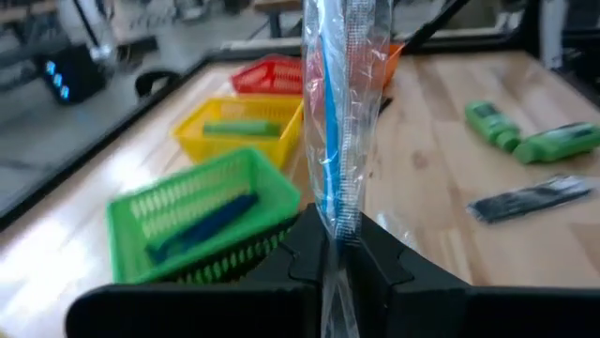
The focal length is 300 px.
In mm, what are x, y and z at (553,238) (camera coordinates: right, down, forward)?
(247, 64, 295)

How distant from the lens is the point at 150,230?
35.6 cm

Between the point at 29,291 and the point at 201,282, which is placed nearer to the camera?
the point at 201,282

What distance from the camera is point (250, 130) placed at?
0.457m

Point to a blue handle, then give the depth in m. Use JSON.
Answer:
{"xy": [332, 131], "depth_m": 0.093}

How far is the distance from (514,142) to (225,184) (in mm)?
392

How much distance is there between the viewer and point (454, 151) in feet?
1.439

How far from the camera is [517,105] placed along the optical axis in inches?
20.88

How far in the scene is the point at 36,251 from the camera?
1.248 ft

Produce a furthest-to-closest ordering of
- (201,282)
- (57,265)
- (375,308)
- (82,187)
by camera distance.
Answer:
(82,187) > (57,265) > (201,282) > (375,308)

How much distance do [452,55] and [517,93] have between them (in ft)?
0.813

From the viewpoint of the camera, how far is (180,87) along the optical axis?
0.792 m

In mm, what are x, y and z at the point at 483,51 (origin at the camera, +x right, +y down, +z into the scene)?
(461, -309, 766)

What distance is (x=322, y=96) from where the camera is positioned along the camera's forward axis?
97 mm

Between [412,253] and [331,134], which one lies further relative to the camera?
[331,134]

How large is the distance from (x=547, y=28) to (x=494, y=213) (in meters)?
0.599

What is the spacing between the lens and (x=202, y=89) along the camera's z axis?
760 mm

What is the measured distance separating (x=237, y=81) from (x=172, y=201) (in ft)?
1.122
